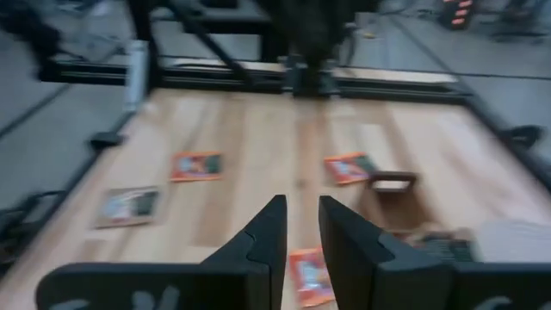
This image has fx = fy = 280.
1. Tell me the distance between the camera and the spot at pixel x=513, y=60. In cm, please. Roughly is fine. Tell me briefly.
Depth: 334 centimeters.
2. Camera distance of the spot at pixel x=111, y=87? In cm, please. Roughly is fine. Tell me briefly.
Estimated at 65 centimeters.
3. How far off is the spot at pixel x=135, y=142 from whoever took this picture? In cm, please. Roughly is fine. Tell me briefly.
Estimated at 49 centimeters.
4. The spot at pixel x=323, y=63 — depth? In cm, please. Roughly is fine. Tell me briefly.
61 centimeters or so.
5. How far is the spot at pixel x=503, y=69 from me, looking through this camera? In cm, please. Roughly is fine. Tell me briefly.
Approximately 311 centimeters.
